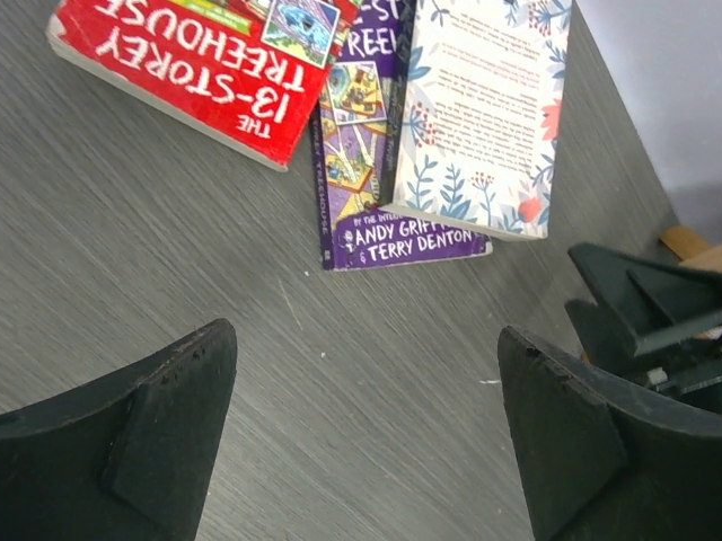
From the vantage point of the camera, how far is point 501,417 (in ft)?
1.36

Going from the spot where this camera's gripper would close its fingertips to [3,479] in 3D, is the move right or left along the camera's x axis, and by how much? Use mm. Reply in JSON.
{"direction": "left", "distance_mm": 43}

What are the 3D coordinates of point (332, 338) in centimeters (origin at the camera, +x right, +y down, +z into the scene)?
(-1.9, 4.6, 33.2)

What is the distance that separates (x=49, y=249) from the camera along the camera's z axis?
25.1 centimetres

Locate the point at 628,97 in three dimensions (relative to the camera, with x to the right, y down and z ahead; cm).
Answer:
(28.8, -18.6, 51.3)

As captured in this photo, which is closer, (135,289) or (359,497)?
(135,289)

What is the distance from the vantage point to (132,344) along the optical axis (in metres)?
0.27

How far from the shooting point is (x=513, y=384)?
0.425ft

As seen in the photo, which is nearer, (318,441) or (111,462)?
(111,462)

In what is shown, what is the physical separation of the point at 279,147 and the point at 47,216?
12.5 cm

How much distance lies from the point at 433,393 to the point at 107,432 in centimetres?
32.2

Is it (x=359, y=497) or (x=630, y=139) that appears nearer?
(x=359, y=497)

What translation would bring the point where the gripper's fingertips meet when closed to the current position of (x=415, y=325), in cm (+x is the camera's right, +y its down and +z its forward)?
(4.0, 2.3, 21.8)

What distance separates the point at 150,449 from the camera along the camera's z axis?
0.09 meters

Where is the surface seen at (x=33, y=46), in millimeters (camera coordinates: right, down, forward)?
(-165, -113, 248)

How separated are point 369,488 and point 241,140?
9.87 inches

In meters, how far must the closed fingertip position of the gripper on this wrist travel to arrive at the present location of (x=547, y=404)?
0.06

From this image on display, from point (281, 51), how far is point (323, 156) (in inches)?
2.53

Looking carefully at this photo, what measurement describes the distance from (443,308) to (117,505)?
320 millimetres

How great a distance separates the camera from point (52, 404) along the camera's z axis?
8.5 cm

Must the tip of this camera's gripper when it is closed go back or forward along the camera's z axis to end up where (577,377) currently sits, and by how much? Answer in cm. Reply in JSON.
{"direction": "back", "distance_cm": 5.4}

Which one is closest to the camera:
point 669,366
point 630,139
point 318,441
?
point 669,366

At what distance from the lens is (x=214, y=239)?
0.962 feet

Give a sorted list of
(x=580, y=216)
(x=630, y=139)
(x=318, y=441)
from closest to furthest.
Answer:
(x=318, y=441), (x=580, y=216), (x=630, y=139)

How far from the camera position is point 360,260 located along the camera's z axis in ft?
1.04

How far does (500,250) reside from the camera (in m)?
0.41

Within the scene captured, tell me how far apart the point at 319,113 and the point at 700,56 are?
39.1 cm
